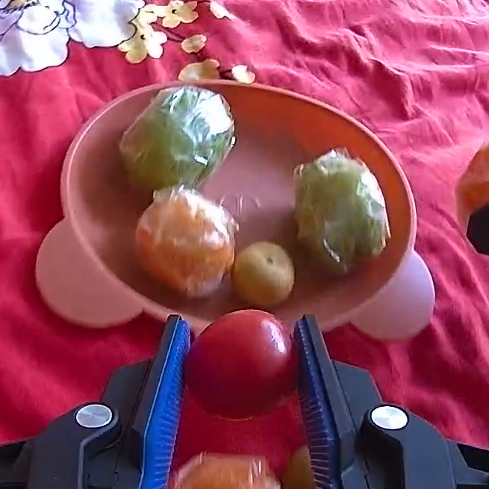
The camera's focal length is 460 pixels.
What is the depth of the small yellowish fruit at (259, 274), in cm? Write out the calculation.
Physical span ~ 2.5 cm
Edge pixels: (232, 269), (294, 281)
Span in pixels = sqrt((294 - 232)**2 + (281 - 269)**2) = 63 px
Distance from the camera = focal length * physical span / span in pixels = 460 * 2.5 / 63 = 18.3 cm
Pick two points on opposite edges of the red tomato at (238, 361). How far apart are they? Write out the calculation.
Physical span ~ 2.7 cm
Edge pixels: (225, 315), (255, 415)
Span in pixels = sqrt((255 - 225)**2 + (415 - 315)**2) = 104 px
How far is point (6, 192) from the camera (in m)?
0.180
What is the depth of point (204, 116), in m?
0.198
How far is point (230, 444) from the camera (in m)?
0.152
